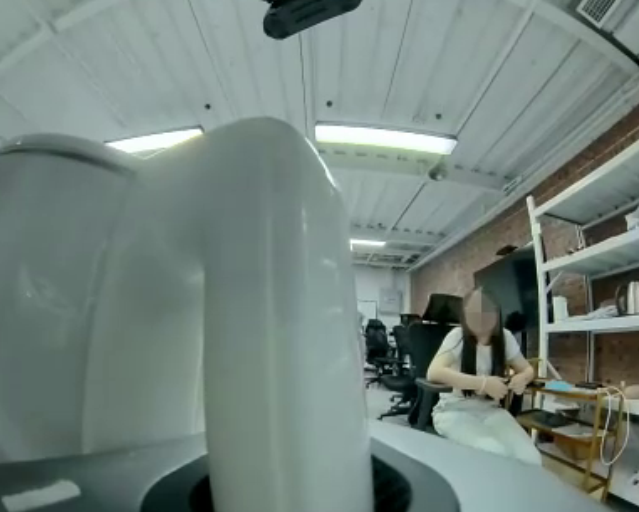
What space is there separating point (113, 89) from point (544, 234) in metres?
4.448

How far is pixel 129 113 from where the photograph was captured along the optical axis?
2.170m

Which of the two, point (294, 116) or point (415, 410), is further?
point (294, 116)

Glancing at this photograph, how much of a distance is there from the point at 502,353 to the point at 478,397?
9.38 inches

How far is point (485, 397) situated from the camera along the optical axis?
3.234ft

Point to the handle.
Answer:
(282, 370)

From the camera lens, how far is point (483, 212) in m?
3.196

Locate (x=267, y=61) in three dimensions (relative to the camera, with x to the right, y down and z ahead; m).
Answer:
(-0.399, -1.560, 1.776)

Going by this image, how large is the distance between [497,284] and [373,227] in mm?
2663

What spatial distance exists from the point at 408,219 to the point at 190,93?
3.584 metres

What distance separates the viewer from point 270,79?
6.411 ft

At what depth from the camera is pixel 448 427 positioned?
36.53 inches

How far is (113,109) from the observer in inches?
81.13

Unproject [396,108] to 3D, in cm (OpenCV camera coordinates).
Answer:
(69.5, -135.1, 213.6)

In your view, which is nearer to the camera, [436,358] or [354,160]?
[436,358]

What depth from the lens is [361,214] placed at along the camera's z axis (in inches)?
167.64

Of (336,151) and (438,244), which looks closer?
(336,151)

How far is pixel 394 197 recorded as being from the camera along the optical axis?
3654 mm
